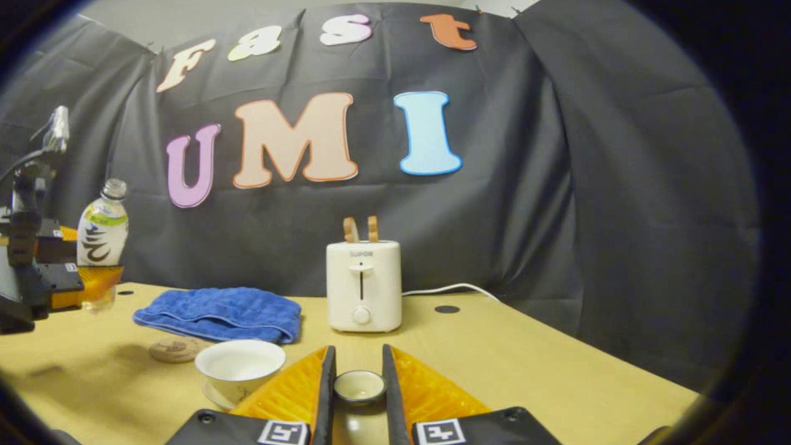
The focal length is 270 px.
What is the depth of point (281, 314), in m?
0.483
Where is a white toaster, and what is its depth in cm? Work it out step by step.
Pixel: (362, 262)
Edge pixels: (326, 287), (400, 285)
Size in the image = √((400 − 326)² + (287 − 285)²) = 74 px
True size ≈ 13.6 cm
Distance from the camera = focal length × true size / size in the image = 270 × 13.6 / 74 = 49.6 cm
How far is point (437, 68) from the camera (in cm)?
72.8
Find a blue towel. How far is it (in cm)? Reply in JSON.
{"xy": [221, 315], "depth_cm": 42.5}
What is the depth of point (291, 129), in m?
0.751
